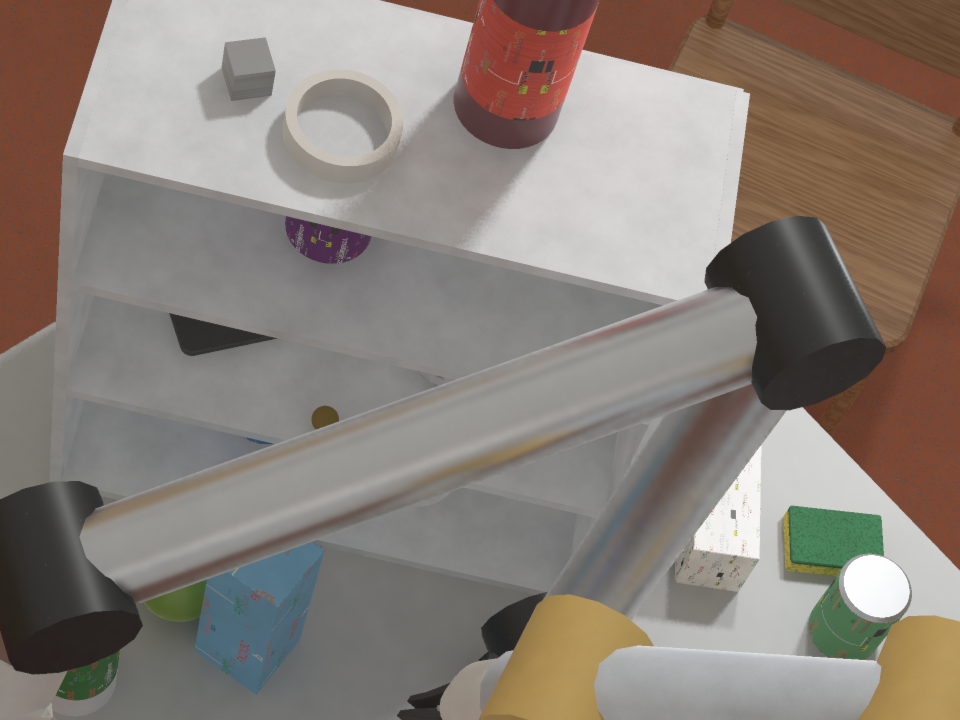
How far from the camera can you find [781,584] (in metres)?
2.40

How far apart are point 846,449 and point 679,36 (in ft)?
2.59

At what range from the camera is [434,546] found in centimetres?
233.9

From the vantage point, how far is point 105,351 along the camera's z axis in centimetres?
217.3

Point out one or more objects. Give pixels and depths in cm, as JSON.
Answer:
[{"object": "box", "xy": [257, 614], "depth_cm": 210.3}, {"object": "block", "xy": [248, 69], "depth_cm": 186.1}]

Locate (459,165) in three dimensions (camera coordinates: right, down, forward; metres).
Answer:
(-0.016, -0.156, 1.892)

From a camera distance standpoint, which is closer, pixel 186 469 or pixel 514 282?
pixel 514 282

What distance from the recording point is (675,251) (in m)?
1.89

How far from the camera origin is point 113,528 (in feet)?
5.38

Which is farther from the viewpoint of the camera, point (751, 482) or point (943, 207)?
point (943, 207)

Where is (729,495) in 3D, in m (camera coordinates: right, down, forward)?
(0.249, 0.135, 2.350)

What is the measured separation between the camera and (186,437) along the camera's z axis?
7.714 feet

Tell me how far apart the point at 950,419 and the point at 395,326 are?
1.79 metres

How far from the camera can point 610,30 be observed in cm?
389.6

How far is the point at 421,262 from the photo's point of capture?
6.762 feet

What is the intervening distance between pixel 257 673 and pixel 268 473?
60.0 centimetres

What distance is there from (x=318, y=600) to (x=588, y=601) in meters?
0.73

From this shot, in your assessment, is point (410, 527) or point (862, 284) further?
point (862, 284)
